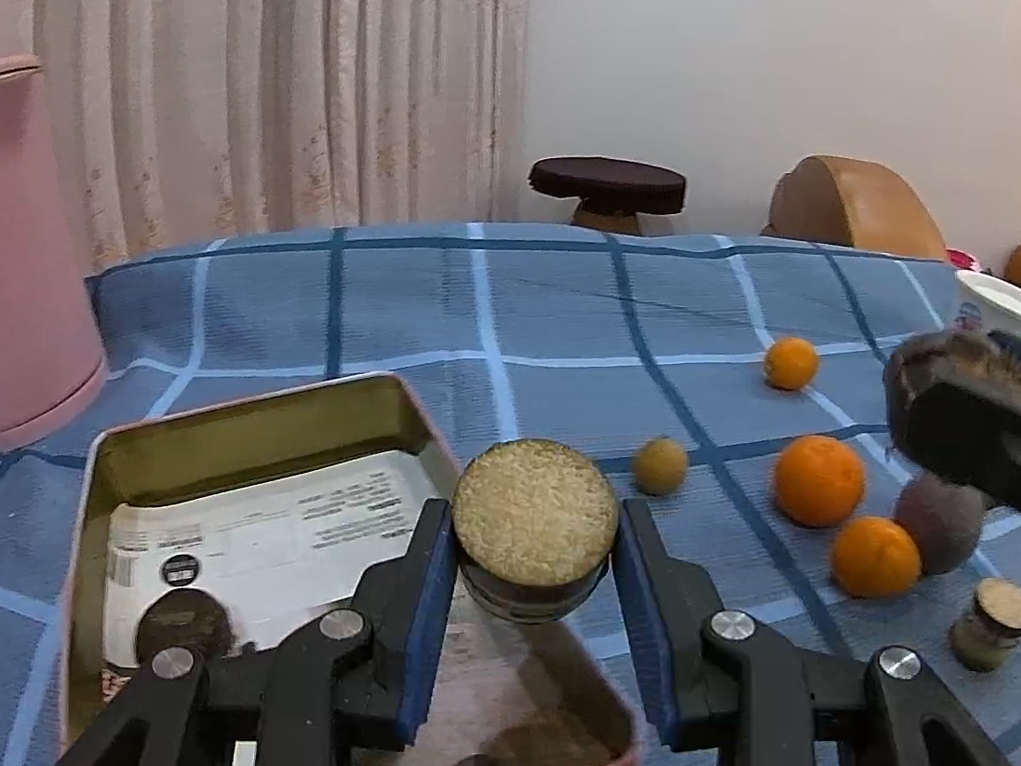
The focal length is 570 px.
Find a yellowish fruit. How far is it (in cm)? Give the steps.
Location: (660, 465)
Edges: (660, 437), (660, 497)
Size in the image = 497 - 437 = 60 px
Physical size ~ 2.8 cm
Distance from the camera = focal length * physical size / size in the image = 570 * 2.8 / 60 = 26.6 cm
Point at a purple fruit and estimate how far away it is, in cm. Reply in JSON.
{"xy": [939, 519], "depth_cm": 19.6}
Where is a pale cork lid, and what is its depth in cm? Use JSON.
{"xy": [536, 510], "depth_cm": 11.4}
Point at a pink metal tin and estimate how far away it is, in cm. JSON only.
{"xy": [101, 473], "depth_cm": 19.3}
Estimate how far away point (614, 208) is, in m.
2.08
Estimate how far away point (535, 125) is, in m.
2.50
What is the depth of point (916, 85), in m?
1.87
